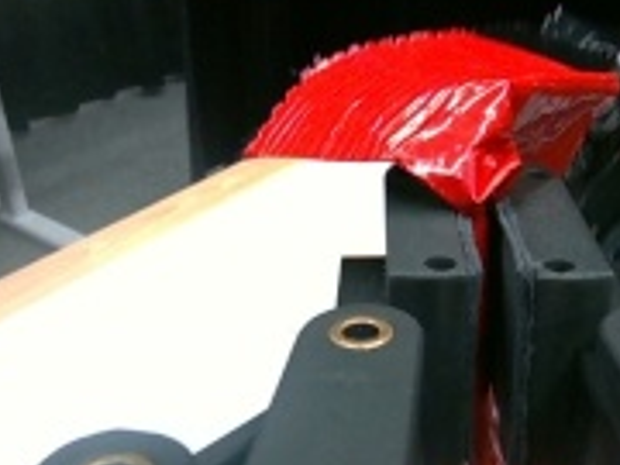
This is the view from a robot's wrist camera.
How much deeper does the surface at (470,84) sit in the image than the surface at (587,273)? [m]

With the surface at (587,273) set to zero depth, the surface at (470,84) sits at 0.032m.

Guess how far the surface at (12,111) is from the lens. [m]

The surface at (12,111) has a depth from the camera of 2.509m.

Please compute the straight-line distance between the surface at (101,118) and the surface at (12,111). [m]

From the surface at (101,118) to the surface at (12,111) it is 0.279m.

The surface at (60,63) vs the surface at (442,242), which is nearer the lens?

Checking the surface at (60,63) against the surface at (442,242), the one with less depth is the surface at (442,242).

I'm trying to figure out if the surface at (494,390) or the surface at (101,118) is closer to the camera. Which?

Checking the surface at (494,390) against the surface at (101,118), the one with less depth is the surface at (494,390).

